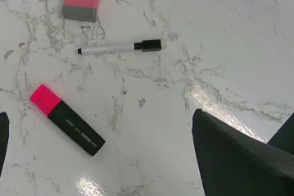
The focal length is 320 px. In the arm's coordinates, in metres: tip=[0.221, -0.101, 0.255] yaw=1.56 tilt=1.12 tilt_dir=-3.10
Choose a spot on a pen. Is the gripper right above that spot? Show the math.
Pen: at (119, 47)
Where the gripper would land: (122, 142)
Gap right in the picture ≈ -0.001 m
Gap up in the picture ≈ 0.118 m
Picture right, in the arm's axes = (cos(yaw), sin(yaw)) = (cos(1.56), sin(1.56)) = (0.011, 1.000)
Picture up, in the arm's axes = (-sin(yaw), cos(yaw)) = (-1.000, 0.011)
Move = gap right × picture right + gap up × picture up = -0.001 × (0.011, 1.000) + 0.118 × (-1.000, 0.011) = (-0.118, 0.000) m
Target = tip + move = (0.221, -0.101) + (-0.118, 0.000) = (0.103, -0.101) m
Distance to move = √((-0.118)² + 0.000²) = 0.118 m
Lined up (within 0.02 m)? 0.118 ≥ 0.02, so no
